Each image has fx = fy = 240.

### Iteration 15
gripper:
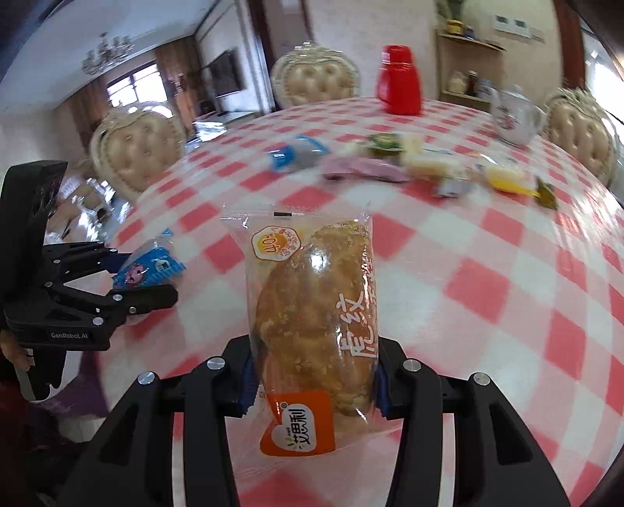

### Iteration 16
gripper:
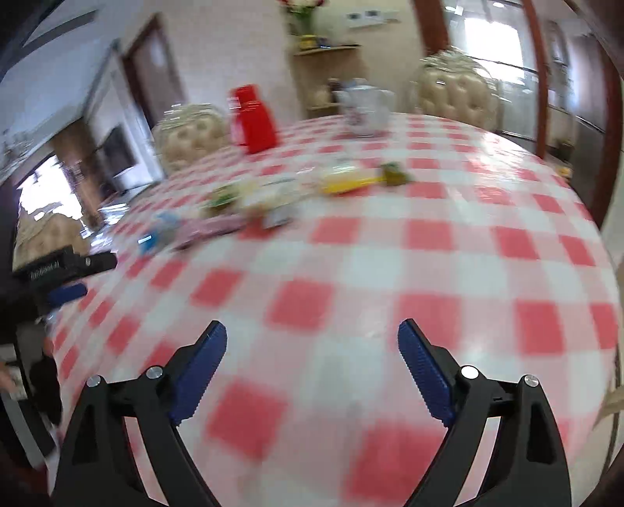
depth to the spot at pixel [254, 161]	62.7cm
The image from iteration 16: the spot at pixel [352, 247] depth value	26.1cm
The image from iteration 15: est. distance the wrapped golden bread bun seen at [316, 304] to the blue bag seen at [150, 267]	12.9cm
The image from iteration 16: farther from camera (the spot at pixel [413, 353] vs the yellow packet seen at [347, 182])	the yellow packet seen at [347, 182]
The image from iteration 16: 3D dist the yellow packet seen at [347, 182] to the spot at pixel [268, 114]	51.0cm
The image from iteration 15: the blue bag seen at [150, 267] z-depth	14.3cm
